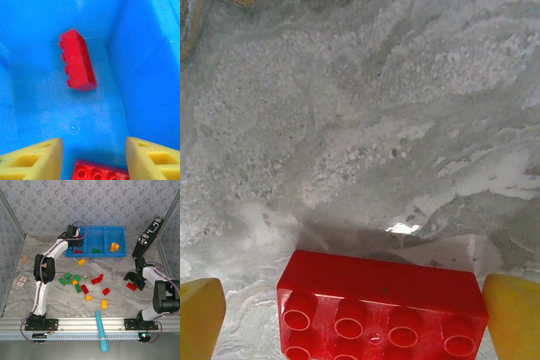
### What's the planar correction from the current tool axis to the red brick at x=379, y=307?
Roughly 8 mm right and 0 mm down.

